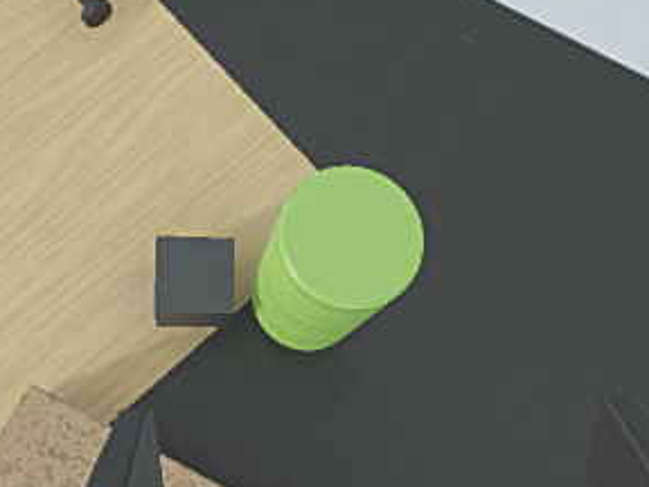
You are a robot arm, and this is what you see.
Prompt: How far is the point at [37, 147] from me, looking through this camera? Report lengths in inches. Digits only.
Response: 10.7

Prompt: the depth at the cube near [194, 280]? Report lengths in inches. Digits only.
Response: 9.6

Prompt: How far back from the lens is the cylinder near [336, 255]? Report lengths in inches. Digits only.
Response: 7.9

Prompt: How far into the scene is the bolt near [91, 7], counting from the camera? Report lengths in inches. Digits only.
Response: 11.0

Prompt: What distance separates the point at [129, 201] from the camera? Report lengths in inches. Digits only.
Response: 10.7

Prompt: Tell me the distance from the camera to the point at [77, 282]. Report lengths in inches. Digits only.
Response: 10.3

